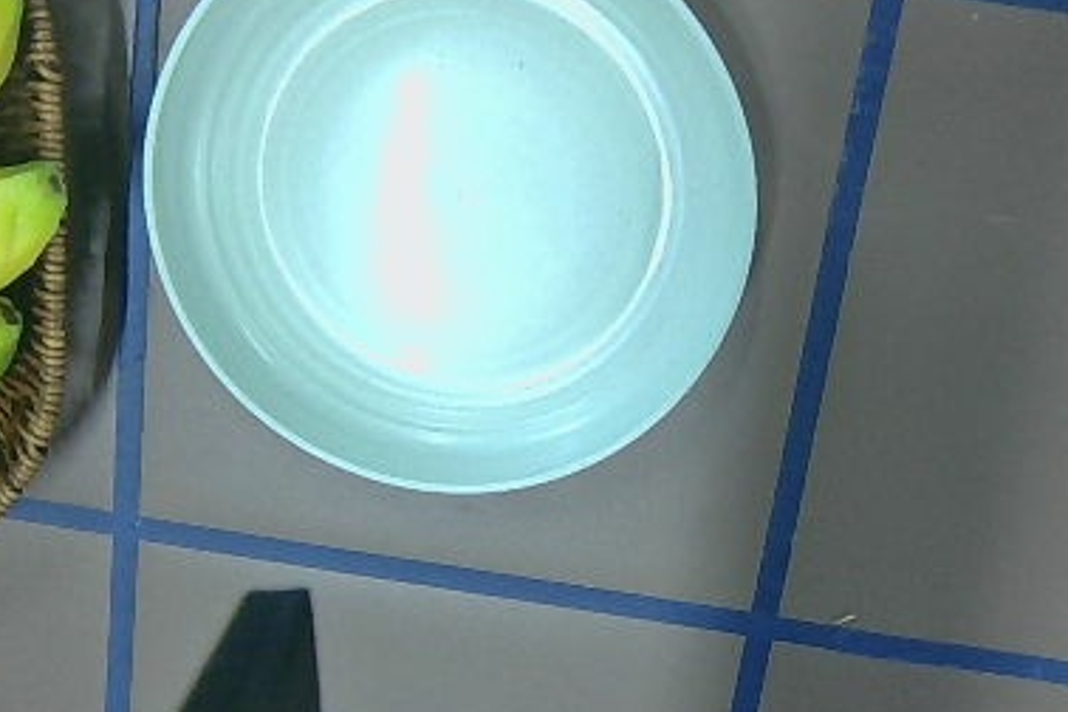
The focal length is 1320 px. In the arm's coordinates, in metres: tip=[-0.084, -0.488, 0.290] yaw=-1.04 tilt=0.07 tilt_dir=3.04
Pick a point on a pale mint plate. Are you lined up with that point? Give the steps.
Pale mint plate: at (453, 176)
Spot straight below the gripper: (705, 189)
Gap right in the picture ≈ -0.084 m
Gap up in the picture ≈ 0.004 m
Picture right, in the arm's axes = (cos(yaw), sin(yaw)) = (cos(-1.04), sin(-1.04)) = (0.506, -0.862)
Picture up, in the arm's axes = (-sin(yaw), cos(yaw)) = (0.862, 0.506)
Move = gap right × picture right + gap up × picture up = -0.084 × (0.506, -0.862) + 0.004 × (0.862, 0.506) = (-0.039, 0.074) m
Target = tip + move = (-0.084, -0.488) + (-0.039, 0.074) = (-0.123, -0.414) m
Length of the move = √((-0.039)² + 0.074²) = 0.084 m
Lined up (within 0.02 m)? 0.084 ≥ 0.02, so no
